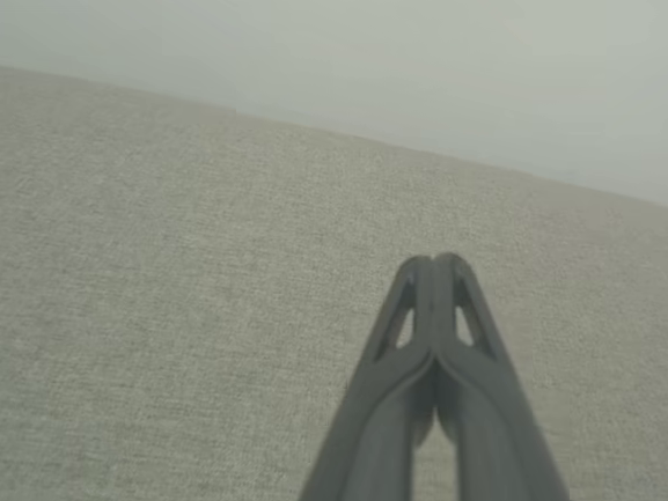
Measured from the camera, the surface at 41,7 sits behind the surface at 8,300 by 34 centimeters.
Measured from the camera, the surface at 198,27 sits behind the surface at 236,353 by 35 centimeters.
Measured from the camera, the surface at 199,49 sits behind the surface at 42,223 by 31 centimeters.
The estimated depth of the surface at 14,197 from the camera is 31 centimeters.
